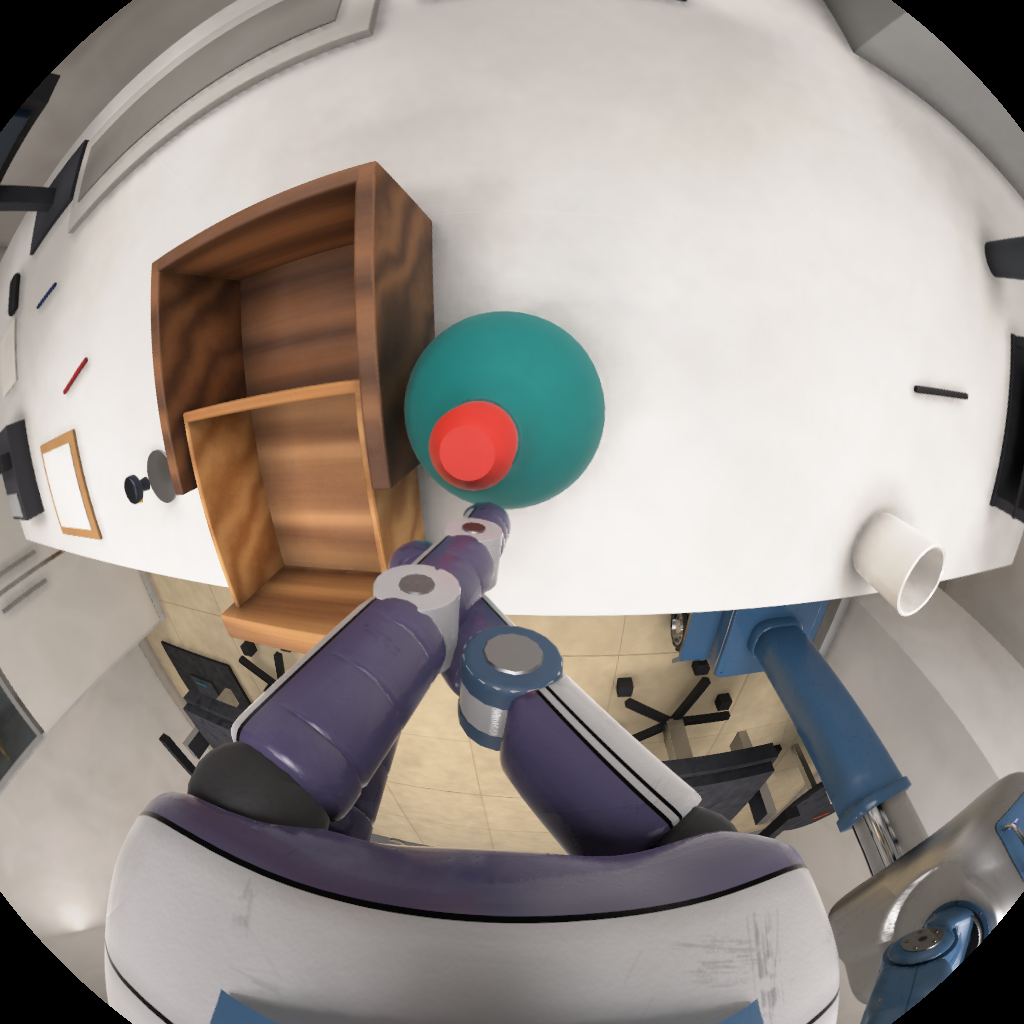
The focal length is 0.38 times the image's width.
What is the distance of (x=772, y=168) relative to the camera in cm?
17.5

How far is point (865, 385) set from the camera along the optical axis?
234 millimetres

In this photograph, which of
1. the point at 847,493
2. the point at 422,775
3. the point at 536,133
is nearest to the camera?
the point at 536,133

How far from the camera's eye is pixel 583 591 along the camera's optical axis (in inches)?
13.17

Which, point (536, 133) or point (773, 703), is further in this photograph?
point (773, 703)

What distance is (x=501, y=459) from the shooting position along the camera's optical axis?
10.9 centimetres

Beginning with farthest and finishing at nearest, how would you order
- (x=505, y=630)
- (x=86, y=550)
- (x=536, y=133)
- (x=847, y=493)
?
(x=86, y=550) > (x=847, y=493) > (x=536, y=133) > (x=505, y=630)

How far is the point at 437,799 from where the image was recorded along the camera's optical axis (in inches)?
73.57

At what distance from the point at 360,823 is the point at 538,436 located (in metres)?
0.129

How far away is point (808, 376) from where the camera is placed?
242 mm

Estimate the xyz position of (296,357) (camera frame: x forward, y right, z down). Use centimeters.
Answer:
(26.4, -17.7, -12.7)

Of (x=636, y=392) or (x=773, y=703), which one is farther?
(x=773, y=703)

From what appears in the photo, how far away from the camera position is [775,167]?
0.173m

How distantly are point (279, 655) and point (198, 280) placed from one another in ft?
5.134

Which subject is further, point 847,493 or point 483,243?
point 847,493

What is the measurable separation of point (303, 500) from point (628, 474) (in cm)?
27.5

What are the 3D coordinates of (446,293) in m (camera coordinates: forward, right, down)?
(0.251, -0.049, -0.162)

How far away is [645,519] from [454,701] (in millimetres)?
1433

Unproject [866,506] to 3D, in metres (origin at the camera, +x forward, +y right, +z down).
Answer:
(0.276, 0.364, -0.006)

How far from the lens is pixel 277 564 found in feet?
1.051

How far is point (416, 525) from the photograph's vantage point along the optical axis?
28.7cm

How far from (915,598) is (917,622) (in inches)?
45.13

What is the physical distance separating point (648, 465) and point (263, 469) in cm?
33.1
